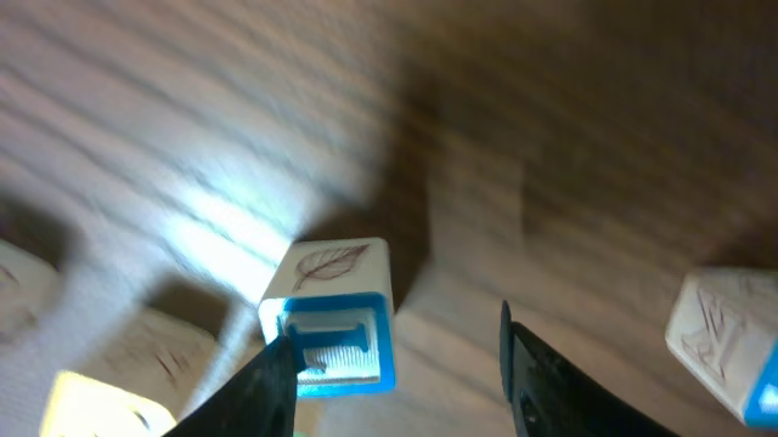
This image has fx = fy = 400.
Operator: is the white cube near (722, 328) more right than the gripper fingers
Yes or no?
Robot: yes
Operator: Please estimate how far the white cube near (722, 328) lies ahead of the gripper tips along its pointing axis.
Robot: Along the tool axis, the white cube near (722, 328) sits beyond the tool tip by 0.6 inches.
